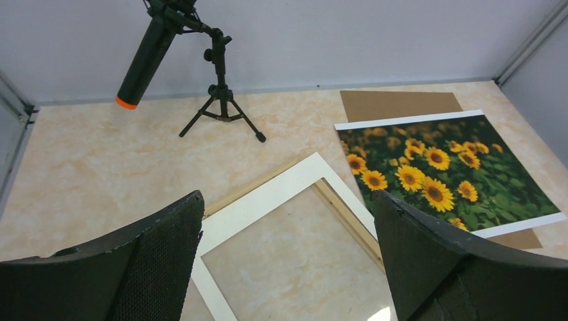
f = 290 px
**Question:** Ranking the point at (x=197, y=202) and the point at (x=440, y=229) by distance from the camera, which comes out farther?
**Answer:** The point at (x=197, y=202).

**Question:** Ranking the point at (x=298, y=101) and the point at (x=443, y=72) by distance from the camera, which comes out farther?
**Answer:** The point at (x=443, y=72).

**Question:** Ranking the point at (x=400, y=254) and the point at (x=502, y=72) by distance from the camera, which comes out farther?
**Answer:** The point at (x=502, y=72).

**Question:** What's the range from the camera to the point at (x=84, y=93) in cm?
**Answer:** 60.1 cm.

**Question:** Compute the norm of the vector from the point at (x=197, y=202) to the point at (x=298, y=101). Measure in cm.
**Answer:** 55.6 cm.

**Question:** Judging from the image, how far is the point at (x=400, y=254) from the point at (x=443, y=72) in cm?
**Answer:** 80.5 cm.

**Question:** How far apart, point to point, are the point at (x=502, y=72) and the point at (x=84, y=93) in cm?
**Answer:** 106.3 cm.

